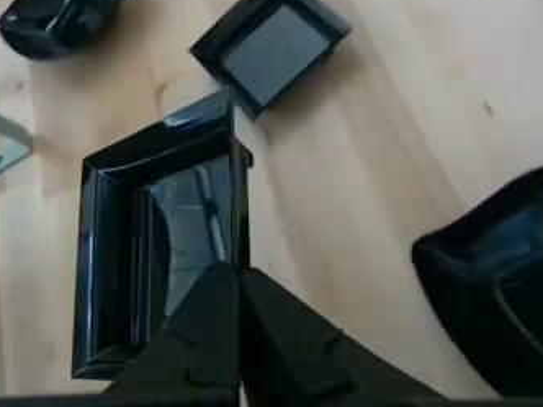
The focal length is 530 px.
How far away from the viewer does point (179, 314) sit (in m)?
0.080

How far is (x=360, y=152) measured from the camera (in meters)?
0.244

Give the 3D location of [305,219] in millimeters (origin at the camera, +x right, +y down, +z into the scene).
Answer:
(14, 7, 243)

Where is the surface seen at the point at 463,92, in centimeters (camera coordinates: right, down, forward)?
(8.0, -4.7, 23.6)

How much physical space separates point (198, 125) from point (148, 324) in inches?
2.12

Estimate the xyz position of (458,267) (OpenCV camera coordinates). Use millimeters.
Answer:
(64, 22, 196)

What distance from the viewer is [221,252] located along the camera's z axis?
129 millimetres

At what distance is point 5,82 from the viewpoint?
1.140 ft

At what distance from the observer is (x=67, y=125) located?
314 millimetres

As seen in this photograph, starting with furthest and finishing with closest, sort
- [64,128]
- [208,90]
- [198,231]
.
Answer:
[64,128] > [208,90] > [198,231]

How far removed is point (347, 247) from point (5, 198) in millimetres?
217

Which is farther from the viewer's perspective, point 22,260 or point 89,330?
point 22,260

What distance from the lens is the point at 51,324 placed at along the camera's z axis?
0.275m

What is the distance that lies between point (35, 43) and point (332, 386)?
32.5 centimetres

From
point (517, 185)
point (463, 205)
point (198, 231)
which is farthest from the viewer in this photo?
point (463, 205)

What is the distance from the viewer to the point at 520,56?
0.232 metres

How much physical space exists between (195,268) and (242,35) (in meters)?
0.175

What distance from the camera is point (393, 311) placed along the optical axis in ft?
0.721

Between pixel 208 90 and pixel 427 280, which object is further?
pixel 208 90

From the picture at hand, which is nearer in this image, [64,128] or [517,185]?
[517,185]

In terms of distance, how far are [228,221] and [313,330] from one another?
0.178ft

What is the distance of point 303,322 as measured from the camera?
0.264 ft

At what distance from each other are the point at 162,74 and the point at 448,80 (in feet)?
0.497
